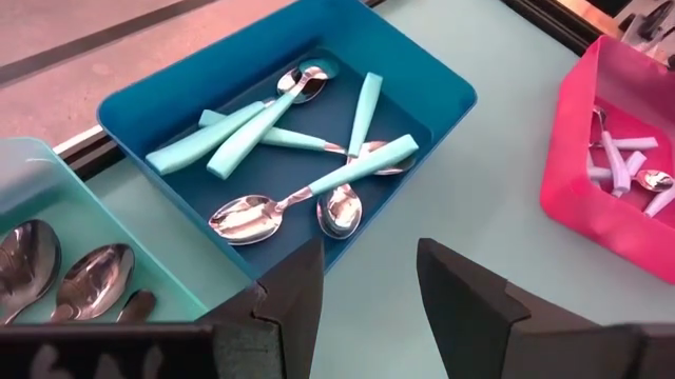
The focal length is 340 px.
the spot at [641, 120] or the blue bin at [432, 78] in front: the blue bin at [432, 78]
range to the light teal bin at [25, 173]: 220 mm
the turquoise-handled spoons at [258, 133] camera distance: 292 mm
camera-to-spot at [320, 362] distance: 246 mm
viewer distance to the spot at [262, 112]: 303 mm
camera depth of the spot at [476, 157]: 364 mm
